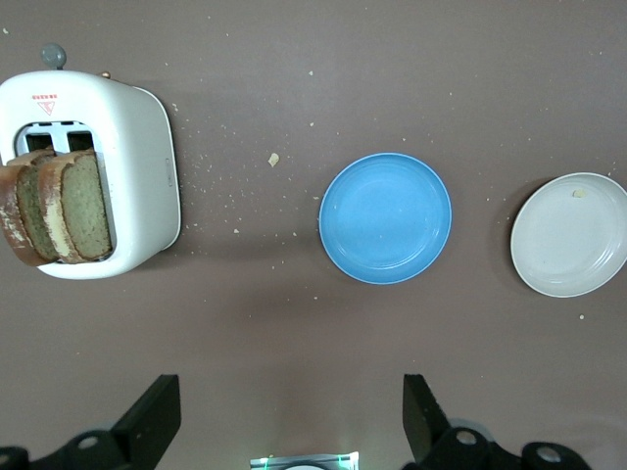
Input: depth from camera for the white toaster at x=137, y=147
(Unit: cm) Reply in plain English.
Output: The distance from the camera to the white toaster at x=137, y=147 is 42.5 cm.
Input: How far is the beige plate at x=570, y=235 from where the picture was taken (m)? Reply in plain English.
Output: Relative to the camera, the beige plate at x=570, y=235 sits at a depth of 0.599 m.
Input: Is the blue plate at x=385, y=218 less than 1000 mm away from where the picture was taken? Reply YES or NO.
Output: YES
